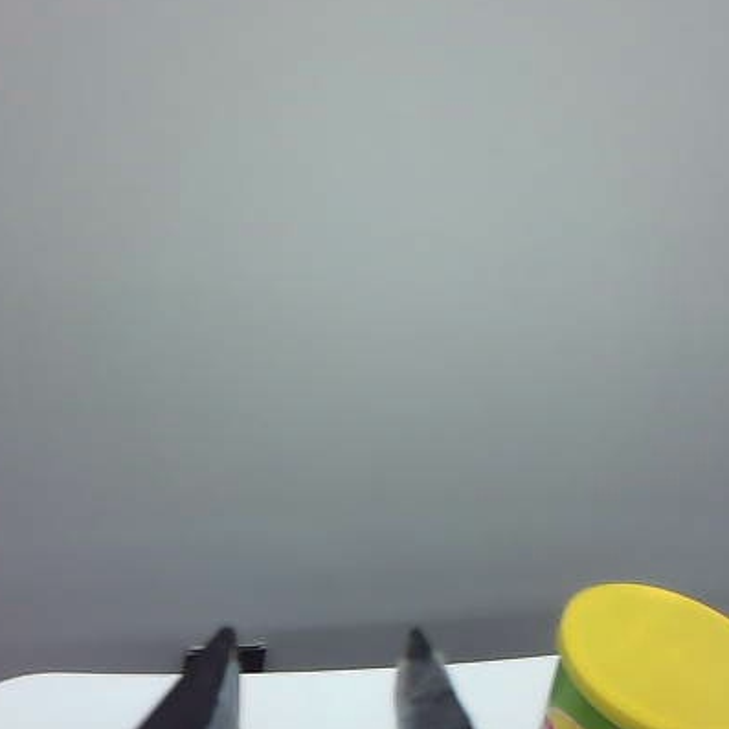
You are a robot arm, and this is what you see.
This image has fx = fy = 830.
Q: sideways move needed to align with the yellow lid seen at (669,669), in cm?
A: 8.9 centimetres to the right
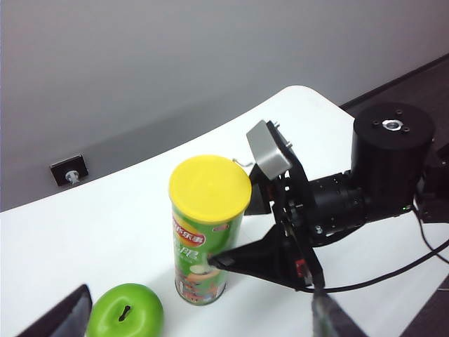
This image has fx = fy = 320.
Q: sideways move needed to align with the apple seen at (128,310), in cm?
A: 10.1 centimetres to the left
